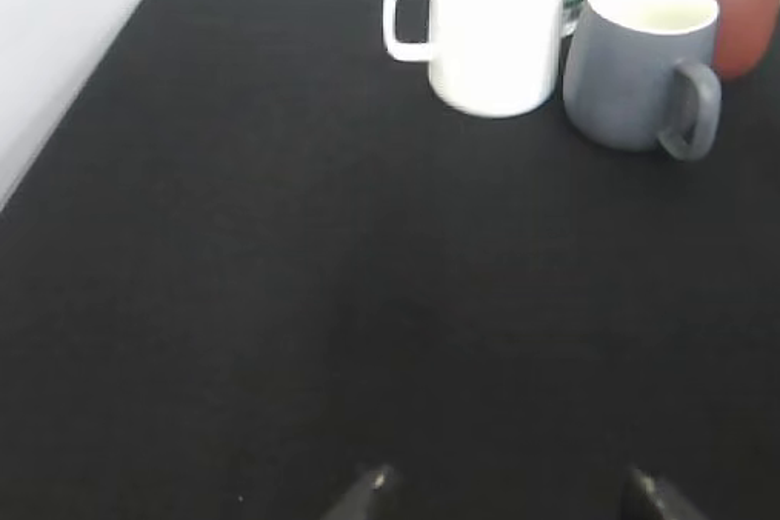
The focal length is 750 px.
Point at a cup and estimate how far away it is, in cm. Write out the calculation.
Position in the image: (640, 83)
Edges: (566, 68), (710, 68)
Span in pixels = 710 - 566 = 144 px
Actual span ≈ 8.8 cm
Distance = focal length × actual span / span in pixels = 750 × 8.8 / 144 = 45.8 cm
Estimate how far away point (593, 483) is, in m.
0.321
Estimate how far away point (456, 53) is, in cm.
48.2
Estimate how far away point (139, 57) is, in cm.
52.0
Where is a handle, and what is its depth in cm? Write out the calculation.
Position in the image: (696, 91)
Edges: (681, 159), (704, 65)
Span in pixels = √((704 - 681)² + (159 - 65)²) = 97 px
Actual span ≈ 5.4 cm
Distance = focal length × actual span / span in pixels = 750 × 5.4 / 97 = 41.8 cm
